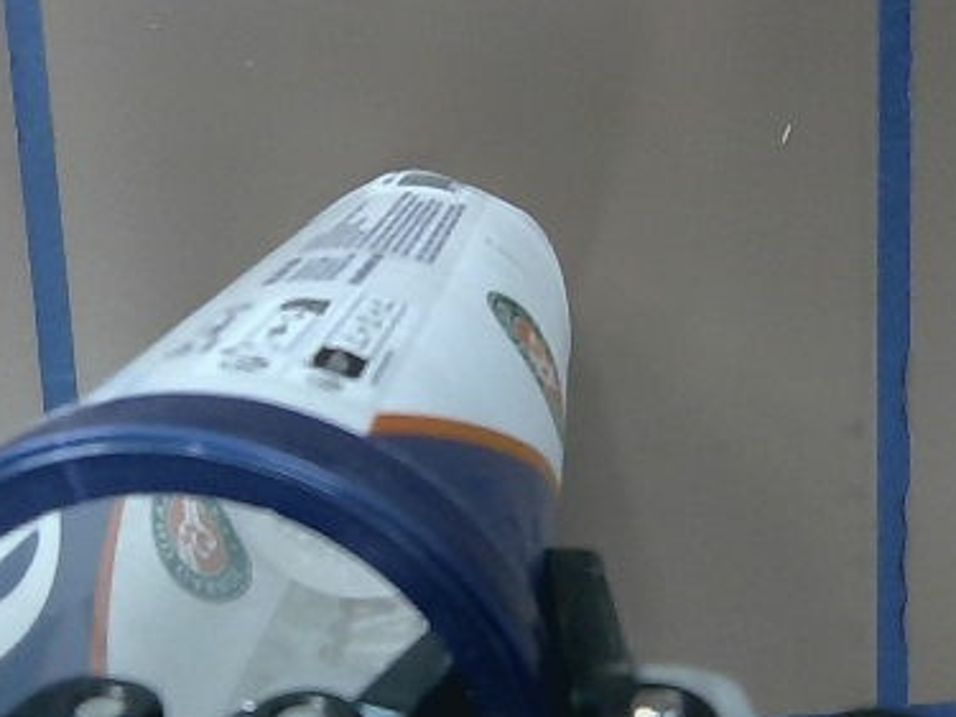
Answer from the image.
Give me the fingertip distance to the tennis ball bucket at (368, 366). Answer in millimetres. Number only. 40
